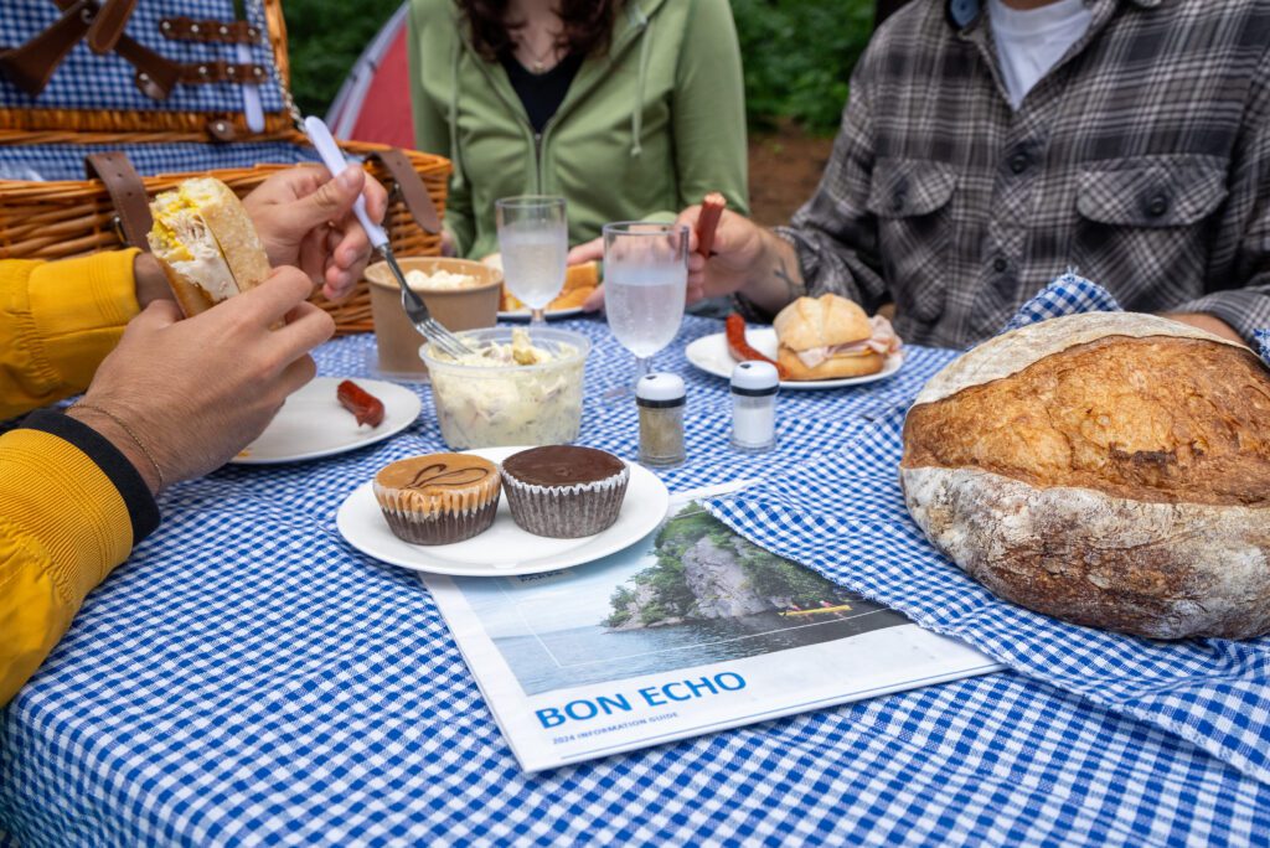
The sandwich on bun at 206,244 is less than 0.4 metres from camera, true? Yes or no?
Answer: no
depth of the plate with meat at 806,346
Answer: Roughly 1.036 metres.
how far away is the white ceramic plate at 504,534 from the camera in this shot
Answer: I'd say 0.772 metres.
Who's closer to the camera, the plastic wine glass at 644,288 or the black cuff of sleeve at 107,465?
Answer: The black cuff of sleeve, it seems.
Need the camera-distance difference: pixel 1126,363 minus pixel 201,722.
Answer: Pixel 1126,363 sits 0.139 metres further back.
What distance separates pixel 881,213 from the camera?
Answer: The depth is 1.421 metres.
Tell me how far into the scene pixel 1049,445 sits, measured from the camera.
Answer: Depth: 0.722 metres.
